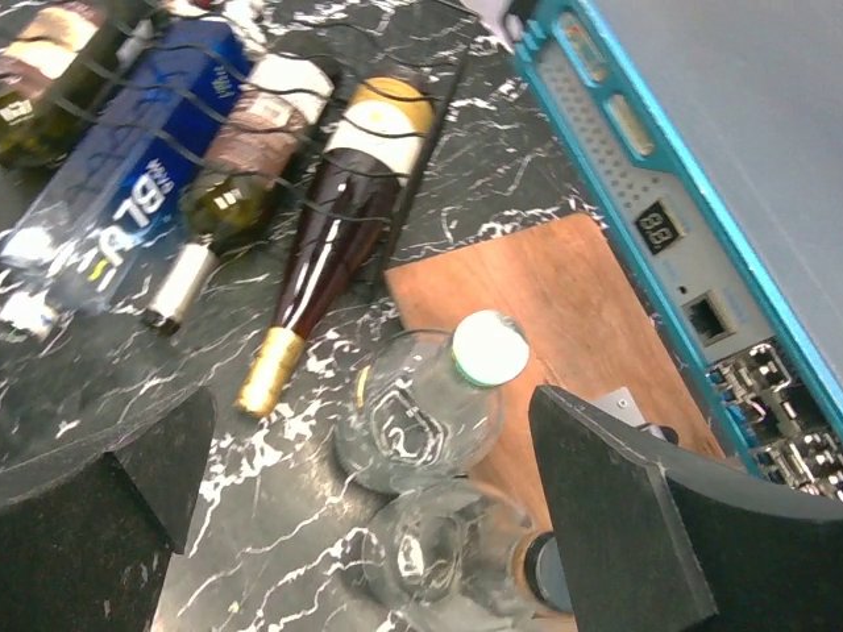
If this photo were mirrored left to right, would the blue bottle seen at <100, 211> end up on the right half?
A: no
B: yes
B
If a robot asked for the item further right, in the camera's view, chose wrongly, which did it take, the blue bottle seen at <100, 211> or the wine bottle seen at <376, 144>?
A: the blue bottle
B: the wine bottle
A
